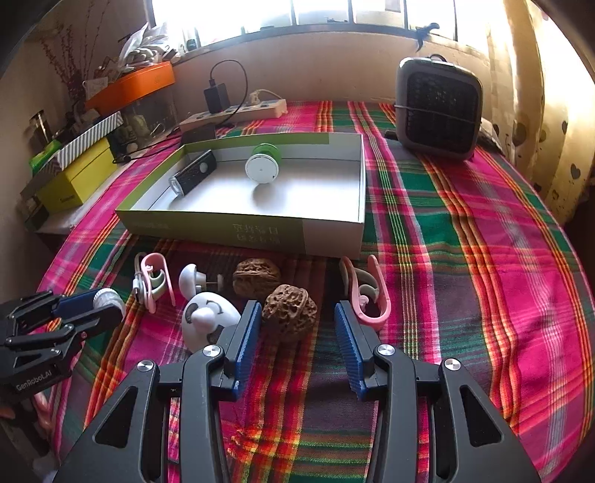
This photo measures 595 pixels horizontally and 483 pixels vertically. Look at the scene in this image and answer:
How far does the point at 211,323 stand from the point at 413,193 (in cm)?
20.9

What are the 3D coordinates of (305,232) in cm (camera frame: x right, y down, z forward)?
(0.6, -1.1, 14.5)

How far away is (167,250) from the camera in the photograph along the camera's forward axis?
0.19 meters

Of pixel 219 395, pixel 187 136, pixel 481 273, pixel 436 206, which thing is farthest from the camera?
pixel 187 136

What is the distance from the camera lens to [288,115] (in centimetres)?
41.3

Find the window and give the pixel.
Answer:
[297,12]

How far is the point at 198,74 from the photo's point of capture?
1.526 ft

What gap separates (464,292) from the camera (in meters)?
0.13

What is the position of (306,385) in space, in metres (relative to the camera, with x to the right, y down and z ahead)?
(0.006, 0.072, 0.105)

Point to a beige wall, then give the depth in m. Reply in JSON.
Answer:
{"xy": [334, 67], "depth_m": 0.430}

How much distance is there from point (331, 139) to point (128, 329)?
0.27 meters

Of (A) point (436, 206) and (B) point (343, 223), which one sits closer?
(B) point (343, 223)

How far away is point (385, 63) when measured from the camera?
0.39 metres

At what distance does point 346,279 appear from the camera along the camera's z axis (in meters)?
0.13

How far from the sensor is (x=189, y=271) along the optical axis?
0.453 feet

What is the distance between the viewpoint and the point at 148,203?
0.755 ft

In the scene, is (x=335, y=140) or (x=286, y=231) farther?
(x=335, y=140)

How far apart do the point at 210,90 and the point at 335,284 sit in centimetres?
49.8

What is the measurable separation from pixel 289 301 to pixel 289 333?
0.02 meters

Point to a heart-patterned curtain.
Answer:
[539, 112]
